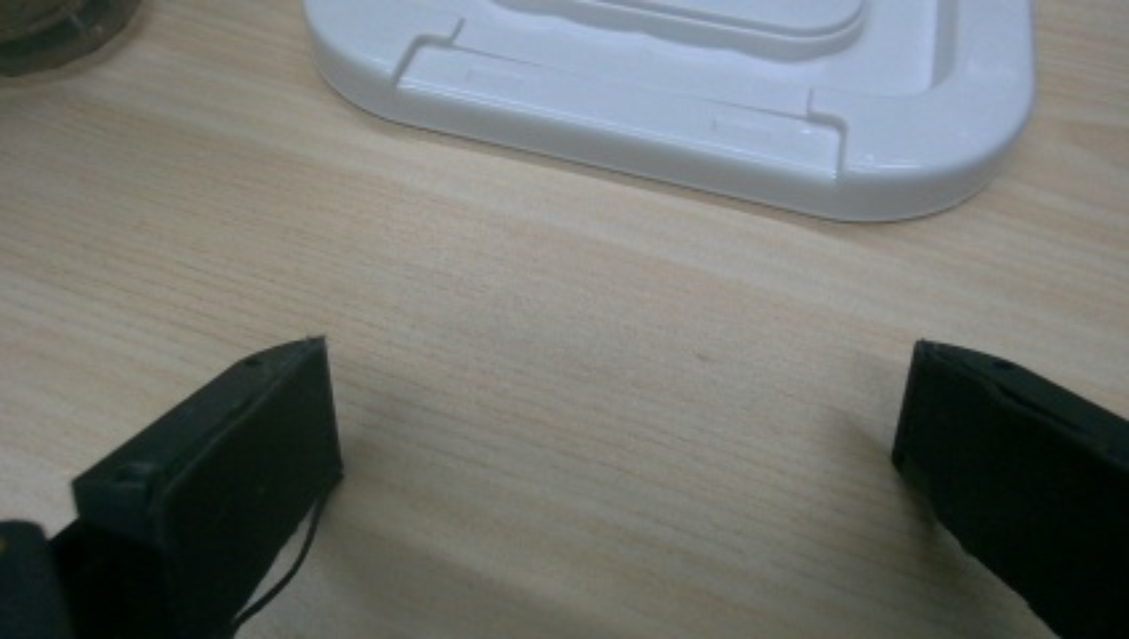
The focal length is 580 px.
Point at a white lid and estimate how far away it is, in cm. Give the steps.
Pixel: (837, 110)
Endpoints: (368, 110), (1029, 110)
Size in the image = 1029 - 368 = 661 px
Physical size ≈ 14.0 cm
Depth = focal length * physical size / size in the image = 580 * 14.0 / 661 = 12.3 cm
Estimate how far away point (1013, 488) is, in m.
0.07
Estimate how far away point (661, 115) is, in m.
0.12
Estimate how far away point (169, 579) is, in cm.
5.3
